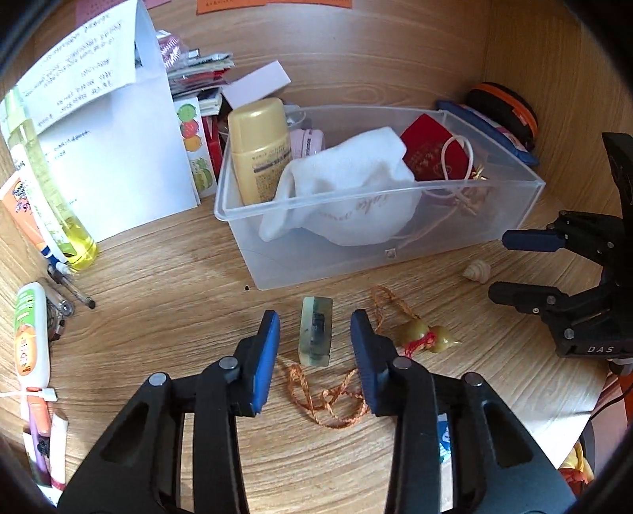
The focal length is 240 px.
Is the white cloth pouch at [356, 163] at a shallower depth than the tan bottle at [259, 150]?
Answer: yes
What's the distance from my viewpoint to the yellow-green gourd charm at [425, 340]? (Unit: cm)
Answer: 12 centimeters
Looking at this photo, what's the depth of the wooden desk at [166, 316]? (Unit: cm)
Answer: 14 centimeters
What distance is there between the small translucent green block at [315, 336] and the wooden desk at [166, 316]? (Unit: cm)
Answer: 11 centimeters
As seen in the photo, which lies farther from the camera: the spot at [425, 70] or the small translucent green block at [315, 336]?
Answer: the spot at [425, 70]
